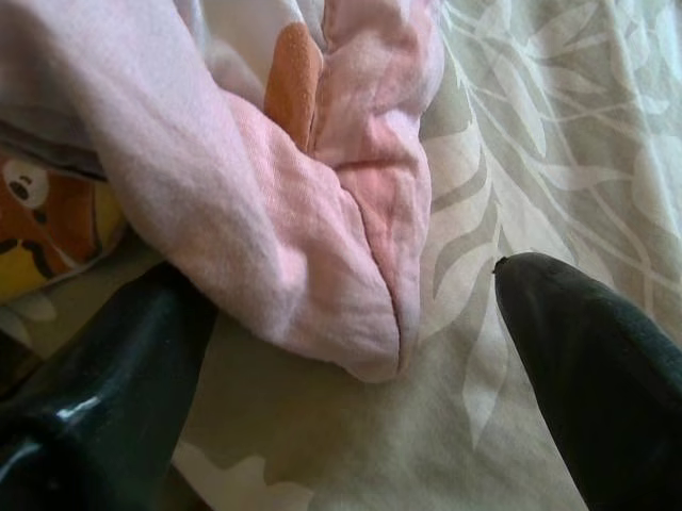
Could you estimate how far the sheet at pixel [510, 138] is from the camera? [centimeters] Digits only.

14.8

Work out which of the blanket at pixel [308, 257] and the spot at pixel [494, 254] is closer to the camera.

blanket at pixel [308, 257]

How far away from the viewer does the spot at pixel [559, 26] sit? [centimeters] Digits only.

17.3

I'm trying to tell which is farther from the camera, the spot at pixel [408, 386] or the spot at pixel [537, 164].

spot at pixel [537, 164]

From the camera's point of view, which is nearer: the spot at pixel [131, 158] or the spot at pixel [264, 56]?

spot at pixel [131, 158]

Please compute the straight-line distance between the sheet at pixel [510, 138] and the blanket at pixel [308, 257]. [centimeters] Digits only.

10.1

